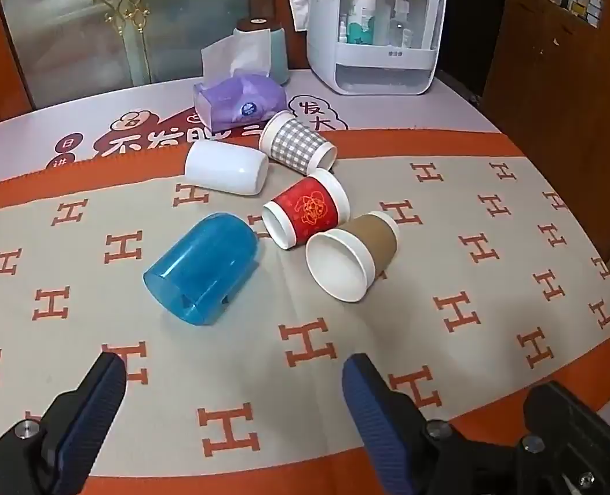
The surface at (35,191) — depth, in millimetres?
about 458 mm
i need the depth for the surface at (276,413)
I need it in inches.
about 11.9 in
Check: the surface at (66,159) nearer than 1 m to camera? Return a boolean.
true
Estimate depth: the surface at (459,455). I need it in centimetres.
about 7.2 cm
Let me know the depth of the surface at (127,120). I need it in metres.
about 0.610 m
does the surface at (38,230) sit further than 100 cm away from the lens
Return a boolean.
false
